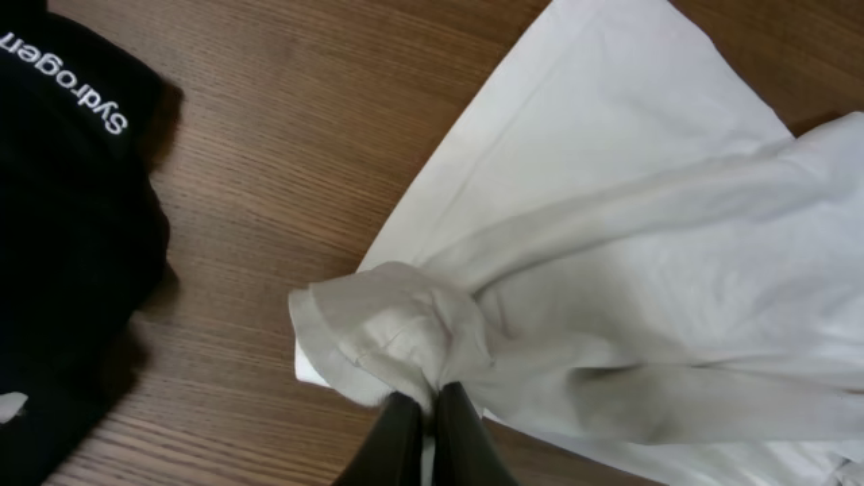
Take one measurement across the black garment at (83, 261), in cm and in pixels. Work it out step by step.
Physical size: about 19.8 cm
Endpoints: (83, 29), (83, 436)
Apparent size = 436 - 29 = 407 px
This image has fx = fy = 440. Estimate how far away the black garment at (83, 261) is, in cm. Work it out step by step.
Distance from the camera = focal length * physical size / apparent size = 440 * 19.8 / 407 = 21.4 cm
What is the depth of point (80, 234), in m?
0.202
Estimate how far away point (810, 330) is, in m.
0.288
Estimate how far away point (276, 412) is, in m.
0.246
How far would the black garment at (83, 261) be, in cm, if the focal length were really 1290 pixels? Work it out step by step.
Distance from the camera = focal length * physical size / apparent size = 1290 * 19.8 / 407 = 62.8 cm
